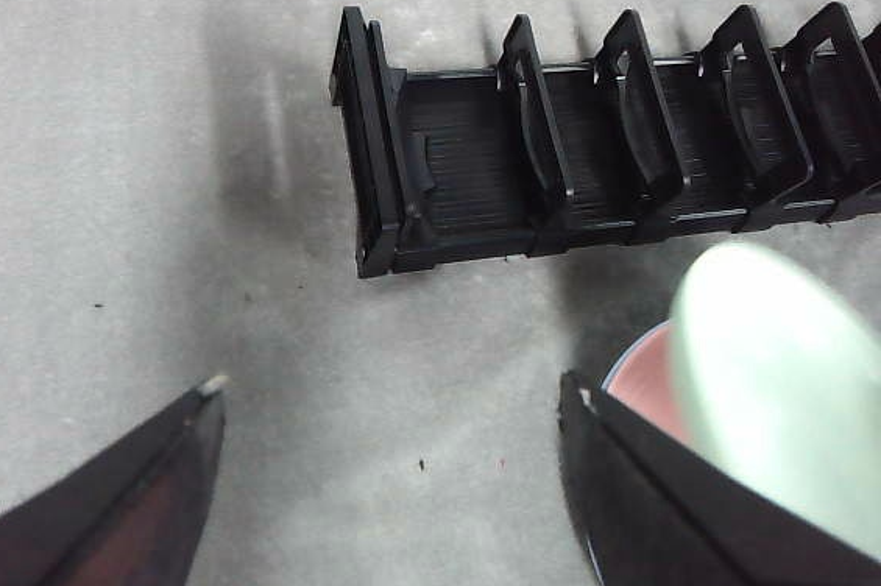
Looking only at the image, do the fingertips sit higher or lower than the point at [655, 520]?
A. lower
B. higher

B. higher

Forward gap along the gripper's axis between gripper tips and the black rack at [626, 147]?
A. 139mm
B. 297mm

B. 297mm

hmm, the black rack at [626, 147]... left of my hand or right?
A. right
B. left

A. right

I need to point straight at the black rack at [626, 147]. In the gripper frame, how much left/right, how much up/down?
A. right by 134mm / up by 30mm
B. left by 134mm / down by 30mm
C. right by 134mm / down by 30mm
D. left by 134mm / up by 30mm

C. right by 134mm / down by 30mm

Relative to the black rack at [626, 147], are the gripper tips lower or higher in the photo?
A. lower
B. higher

A. lower

